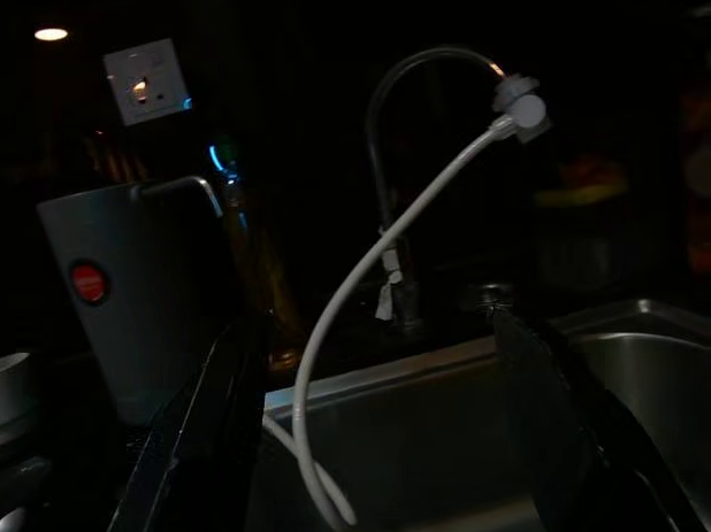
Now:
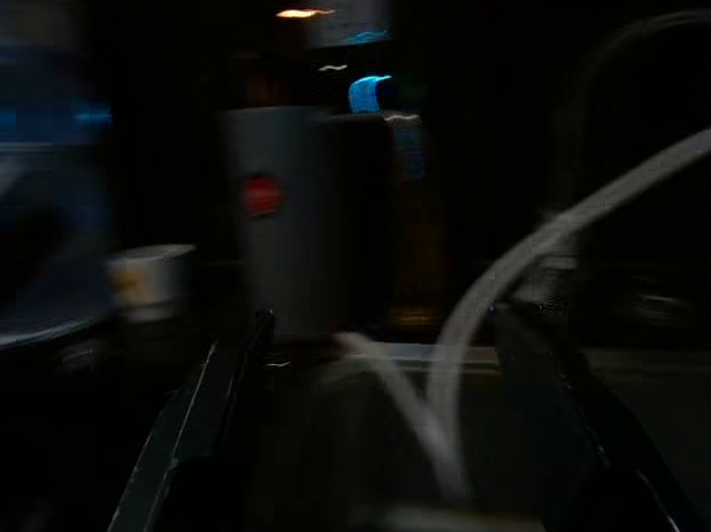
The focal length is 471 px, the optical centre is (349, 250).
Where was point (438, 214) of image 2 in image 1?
[278, 259]
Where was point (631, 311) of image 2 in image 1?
[467, 305]
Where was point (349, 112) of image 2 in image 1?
[159, 183]
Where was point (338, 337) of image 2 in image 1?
hidden
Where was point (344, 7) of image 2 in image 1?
[143, 83]
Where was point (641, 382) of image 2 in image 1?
[486, 365]
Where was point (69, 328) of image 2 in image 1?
out of view
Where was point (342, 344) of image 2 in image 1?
hidden
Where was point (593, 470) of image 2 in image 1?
on the gripper
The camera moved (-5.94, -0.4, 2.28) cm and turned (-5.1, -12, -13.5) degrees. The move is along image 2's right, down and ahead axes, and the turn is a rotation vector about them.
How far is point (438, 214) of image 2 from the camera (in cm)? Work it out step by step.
In image 1: (278, 259)
Lens distortion: small
Without the rotation = (278, 259) rotated by (5.1, 12, 13.5) degrees = (381, 212)
Disparity in x = 381 - 438 = -57 px
Pixels from centre = 381 - 349 = 32 px
Depth = (focal length × move right - pixels from centre × move ahead) / disparity = (471 × (-5.94) - 32 × 2.28) / (-57) = (-2797.74 - 72.96) / (-57) = -2870.7 / (-57) = 50.4 cm
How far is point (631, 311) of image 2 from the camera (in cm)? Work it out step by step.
In image 1: (467, 305)
Lens distortion: small
Without the rotation = (467, 305) rotated by (5.1, 12, 13.5) degrees = (564, 305)
Disparity in x = 564 - 631 = -67 px
Pixels from centre = 564 - 349 = 215 px
Depth = (focal length × move right - pixels from centre × move ahead) / disparity = (471 × (-5.94) - 215 × 2.28) / (-67) = (-2797.74 - 490.2) / (-67) = -3287.94 / (-67) = 49.1 cm
